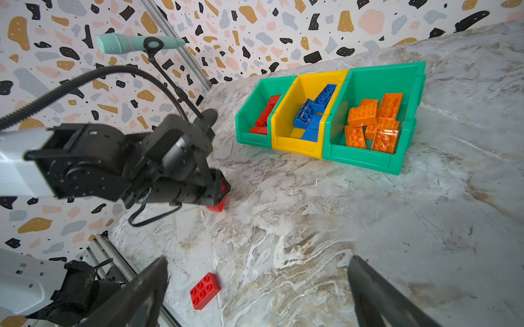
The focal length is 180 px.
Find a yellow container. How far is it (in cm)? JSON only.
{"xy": [308, 85], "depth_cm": 44.7}
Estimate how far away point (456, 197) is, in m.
0.253
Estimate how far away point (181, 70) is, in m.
0.823
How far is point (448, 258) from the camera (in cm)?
22.6
